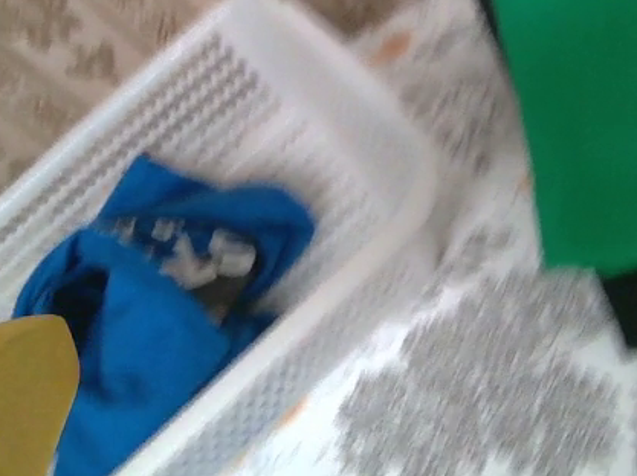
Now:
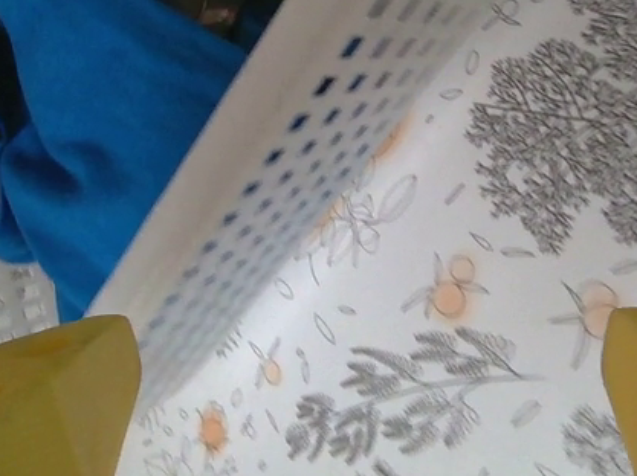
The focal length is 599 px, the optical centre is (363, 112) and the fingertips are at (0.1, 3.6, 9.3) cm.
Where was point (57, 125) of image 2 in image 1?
[116, 360]
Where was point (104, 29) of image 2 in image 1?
[165, 316]
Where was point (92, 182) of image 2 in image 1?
[126, 398]
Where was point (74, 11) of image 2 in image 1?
[151, 302]
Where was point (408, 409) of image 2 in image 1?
out of view
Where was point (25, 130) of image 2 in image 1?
[88, 357]
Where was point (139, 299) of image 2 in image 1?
[143, 475]
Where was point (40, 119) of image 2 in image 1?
[106, 354]
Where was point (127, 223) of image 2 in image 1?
[140, 427]
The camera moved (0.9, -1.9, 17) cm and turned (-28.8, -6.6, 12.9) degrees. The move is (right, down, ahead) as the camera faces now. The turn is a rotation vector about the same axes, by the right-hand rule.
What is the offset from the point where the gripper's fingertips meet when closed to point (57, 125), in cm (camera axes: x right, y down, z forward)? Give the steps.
In image 1: (116, 360)
Lens distortion: small
Corrected for the turn = (116, 360) rotated by (28.8, 6.6, -12.9) degrees = (233, 80)
Shift in x = 233 - 57 = 176 px
Pixels from centre = 233 - 363 = -130 px
Depth = (focal length × move right - pixels from centre × move ahead) / shift = (599 × 0.9 - (-130) × 17) / 176 = (539.1 - (-2210)) / 176 = 2749.1 / 176 = 15.6 cm
Right of the camera = (x - centre x) × depth / focal length = (57 - 363) × 15.6 / 599 = -8.0 cm
Down from the camera = (y - centre y) × depth / focal length = (125 - 112) × 15.6 / 599 = 0.3 cm
From the fingertips = (right, down, depth) - fingertips = (-8.0, 0.3, 15.6) - (0.1, 3.6, 9.3) = (-8.1, -3.3, 6.3) cm
Would closing now pinch that exact spot? no
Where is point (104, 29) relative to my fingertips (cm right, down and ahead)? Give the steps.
In image 1: (165, 316)
Lens distortion: small
Corrected for the turn = (165, 316) rotated by (28.8, 6.6, -12.9) degrees = (261, 36)
Shift in x = 261 - 104 = 157 px
Pixels from centre = 261 - 363 = -102 px
Depth = (focal length × move right - pixels from centre × move ahead) / shift = (599 × 0.9 - (-102) × 17) / 157 = (539.1 - (-1734)) / 157 = 2273.1 / 157 = 14.5 cm
Right of the camera = (x - centre x) × depth / focal length = (104 - 363) × 14.5 / 599 = -6.3 cm
Down from the camera = (y - centre y) × depth / focal length = (29 - 112) × 14.5 / 599 = -2.0 cm
From the fingertips = (right, down, depth) - fingertips = (-6.3, -2.0, 14.5) - (0.1, 3.6, 9.3) = (-6.4, -5.6, 5.2) cm
Would closing now pinch that exact spot? no
